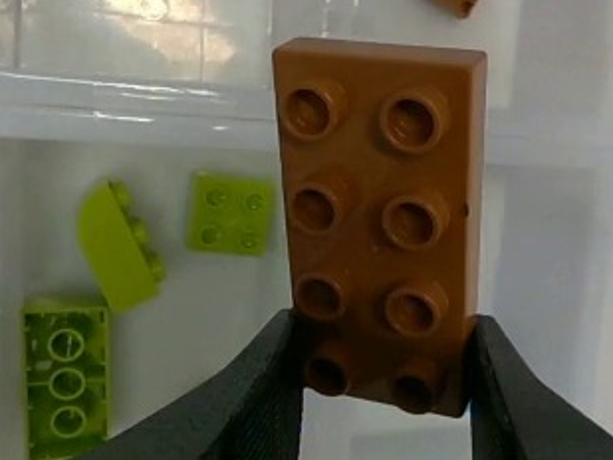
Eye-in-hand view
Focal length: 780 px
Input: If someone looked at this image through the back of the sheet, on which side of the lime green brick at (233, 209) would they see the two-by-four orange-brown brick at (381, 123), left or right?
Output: left
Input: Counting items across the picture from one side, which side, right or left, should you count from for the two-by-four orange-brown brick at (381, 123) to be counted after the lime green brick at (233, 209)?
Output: left
